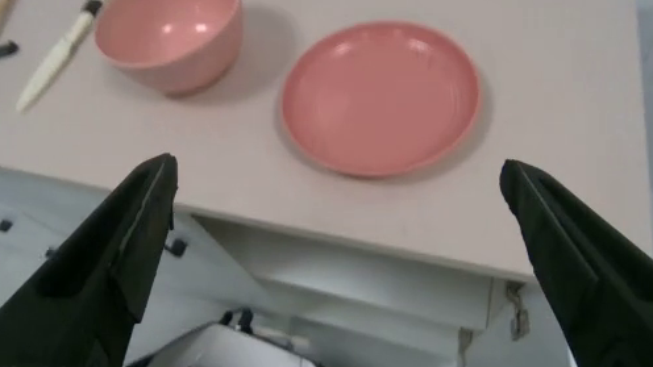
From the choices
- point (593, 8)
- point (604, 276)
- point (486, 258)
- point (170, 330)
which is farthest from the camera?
point (170, 330)

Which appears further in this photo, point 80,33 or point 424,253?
point 80,33

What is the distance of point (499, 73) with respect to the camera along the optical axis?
431 millimetres

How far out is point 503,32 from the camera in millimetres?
458

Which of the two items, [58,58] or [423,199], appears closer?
[423,199]

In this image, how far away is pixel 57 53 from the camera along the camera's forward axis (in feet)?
1.686

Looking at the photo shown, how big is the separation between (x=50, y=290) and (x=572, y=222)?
0.368ft

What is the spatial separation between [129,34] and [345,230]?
12.28 inches

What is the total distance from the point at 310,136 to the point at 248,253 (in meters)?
0.413

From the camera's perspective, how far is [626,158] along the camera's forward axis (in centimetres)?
36.9

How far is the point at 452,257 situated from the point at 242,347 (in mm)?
808

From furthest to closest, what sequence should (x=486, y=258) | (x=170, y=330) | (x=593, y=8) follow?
(x=170, y=330), (x=593, y=8), (x=486, y=258)

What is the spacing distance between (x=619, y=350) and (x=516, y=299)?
365 mm

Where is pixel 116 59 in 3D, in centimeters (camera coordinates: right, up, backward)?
(-20.8, 12.3, -41.6)

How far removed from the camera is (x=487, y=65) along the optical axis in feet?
1.436

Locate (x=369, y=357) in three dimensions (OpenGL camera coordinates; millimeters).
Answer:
(99, -408, -1016)

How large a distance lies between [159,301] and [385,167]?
39.44 inches

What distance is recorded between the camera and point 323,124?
42.1cm

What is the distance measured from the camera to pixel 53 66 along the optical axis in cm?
50.4

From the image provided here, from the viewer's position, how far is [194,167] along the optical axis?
41.5 centimetres

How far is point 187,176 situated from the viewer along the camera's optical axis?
1.347ft

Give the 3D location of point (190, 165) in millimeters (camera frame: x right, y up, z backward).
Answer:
(-134, 18, -417)

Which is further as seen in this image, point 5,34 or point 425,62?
point 5,34
